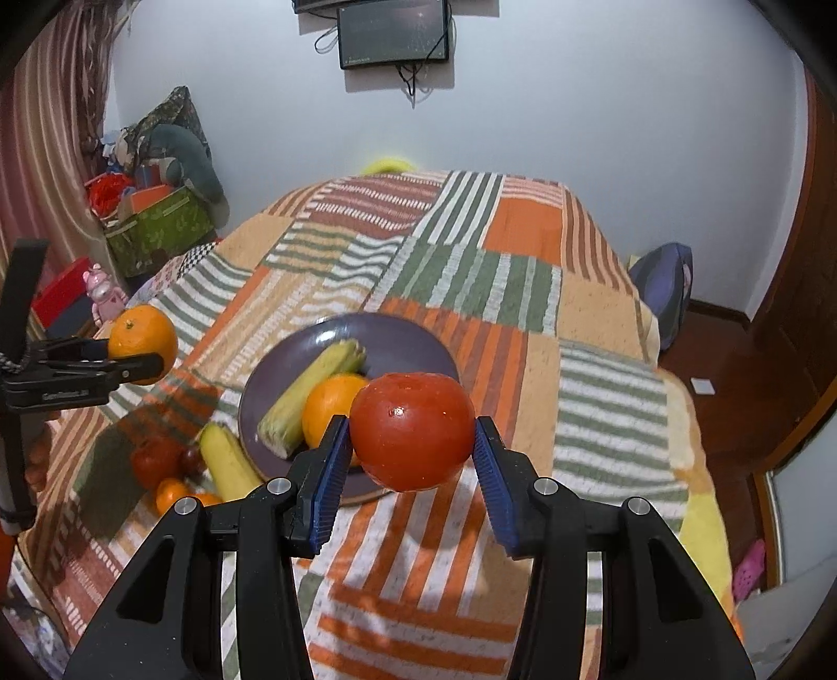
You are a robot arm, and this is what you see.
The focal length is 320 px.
If someone wrongly assumed the plated orange at pixel (327,406) and the tomato at pixel (412,430) were equally far from the camera, would they underestimate or overestimate how big the plated orange at pixel (327,406) is compared with the tomato at pixel (412,430)? Answer: underestimate
Is the claim 'the plated orange at pixel (327,406) is nearer the camera than the tomato at pixel (412,430)' false? Answer: yes
